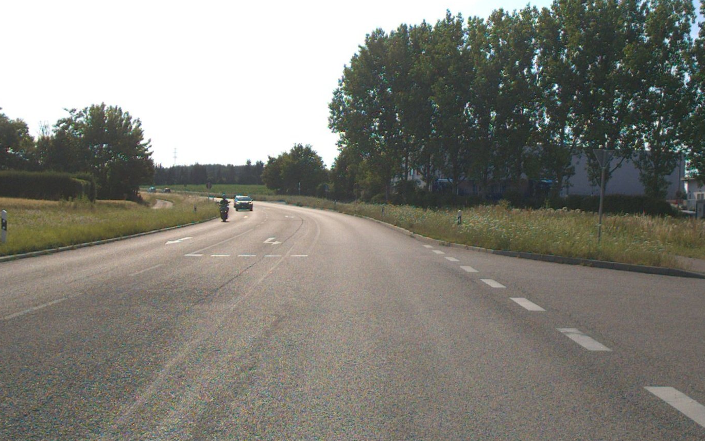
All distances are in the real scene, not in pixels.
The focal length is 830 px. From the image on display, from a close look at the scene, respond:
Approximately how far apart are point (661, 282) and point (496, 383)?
32.7 feet

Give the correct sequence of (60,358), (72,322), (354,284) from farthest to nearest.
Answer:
(354,284), (72,322), (60,358)

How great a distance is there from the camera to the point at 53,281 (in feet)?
50.9

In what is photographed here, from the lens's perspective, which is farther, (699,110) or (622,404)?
(699,110)

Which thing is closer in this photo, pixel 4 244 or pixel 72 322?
pixel 72 322

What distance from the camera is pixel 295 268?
18744 millimetres

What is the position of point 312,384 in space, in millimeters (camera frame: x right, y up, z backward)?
(-335, -1313, -7071)

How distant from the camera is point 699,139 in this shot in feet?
185

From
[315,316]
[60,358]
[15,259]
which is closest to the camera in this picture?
[60,358]

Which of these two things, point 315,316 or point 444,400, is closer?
point 444,400

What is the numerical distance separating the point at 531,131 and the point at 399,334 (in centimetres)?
6797

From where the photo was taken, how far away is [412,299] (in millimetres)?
12799

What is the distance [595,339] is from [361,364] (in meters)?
2.97

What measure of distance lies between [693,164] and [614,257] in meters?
43.8

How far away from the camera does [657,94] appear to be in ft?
195

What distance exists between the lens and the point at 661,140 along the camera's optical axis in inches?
2428

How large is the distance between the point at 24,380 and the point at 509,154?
70958mm

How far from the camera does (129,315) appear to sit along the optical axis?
434 inches

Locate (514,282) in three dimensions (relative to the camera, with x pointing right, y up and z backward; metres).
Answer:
(3.04, -1.10, -15.53)

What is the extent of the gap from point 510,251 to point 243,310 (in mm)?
12938

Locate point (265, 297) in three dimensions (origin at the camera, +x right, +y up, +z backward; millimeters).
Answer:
(-1364, -1150, -13135)

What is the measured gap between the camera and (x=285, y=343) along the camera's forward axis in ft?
29.3

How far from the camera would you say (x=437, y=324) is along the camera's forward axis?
1030cm
